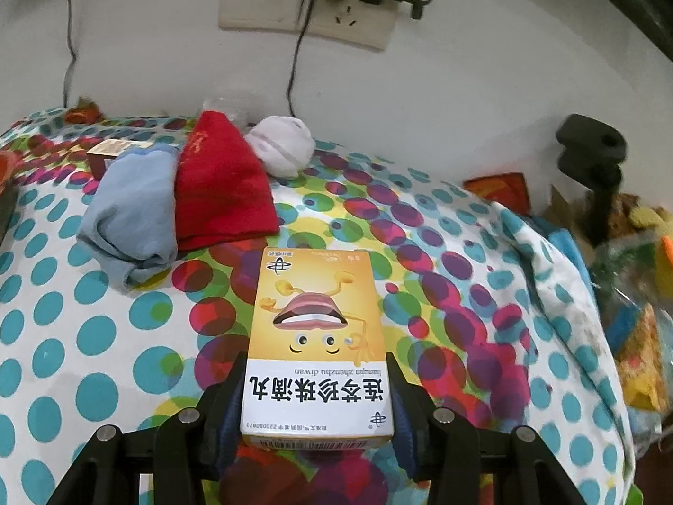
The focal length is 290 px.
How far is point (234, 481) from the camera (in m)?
0.093
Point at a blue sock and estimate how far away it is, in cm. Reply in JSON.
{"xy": [131, 219], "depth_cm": 11.6}
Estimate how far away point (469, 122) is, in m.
0.232
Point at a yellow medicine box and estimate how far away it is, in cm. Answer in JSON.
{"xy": [316, 338], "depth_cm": 10.1}
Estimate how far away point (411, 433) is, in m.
0.069
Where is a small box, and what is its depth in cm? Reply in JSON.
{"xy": [109, 150], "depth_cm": 17.2}
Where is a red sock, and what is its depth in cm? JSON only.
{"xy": [221, 191], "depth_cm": 16.1}
